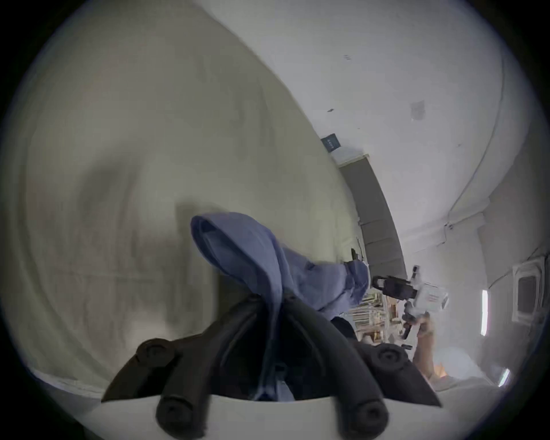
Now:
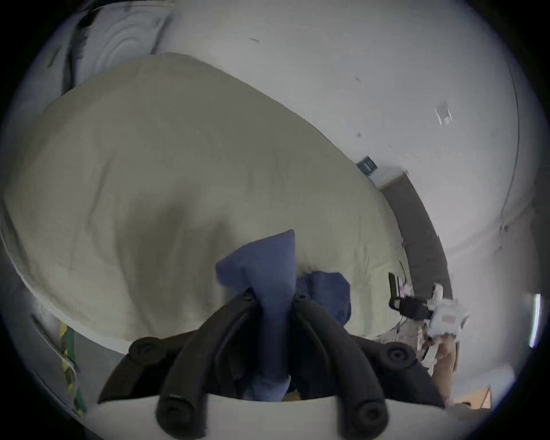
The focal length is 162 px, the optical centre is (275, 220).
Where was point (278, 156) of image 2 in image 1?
[265, 102]
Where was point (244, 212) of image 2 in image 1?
[235, 150]
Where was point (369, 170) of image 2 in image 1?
[332, 147]
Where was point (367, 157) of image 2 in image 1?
[333, 135]
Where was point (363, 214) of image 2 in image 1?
[332, 187]
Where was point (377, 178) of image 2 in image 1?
[337, 156]
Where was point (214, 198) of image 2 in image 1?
[195, 119]
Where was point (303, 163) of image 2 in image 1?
[286, 119]
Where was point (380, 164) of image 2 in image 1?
[344, 144]
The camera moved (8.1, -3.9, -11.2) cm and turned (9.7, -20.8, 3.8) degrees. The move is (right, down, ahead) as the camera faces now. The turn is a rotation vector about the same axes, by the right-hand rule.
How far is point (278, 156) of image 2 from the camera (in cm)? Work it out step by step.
Same point in image 1: (265, 102)
Lens distortion: too large to triangulate
Estimated depth ~ 49.3 cm
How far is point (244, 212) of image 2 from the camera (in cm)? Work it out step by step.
Same point in image 1: (235, 150)
Lens distortion: too large to triangulate
Estimated depth ~ 32.4 cm
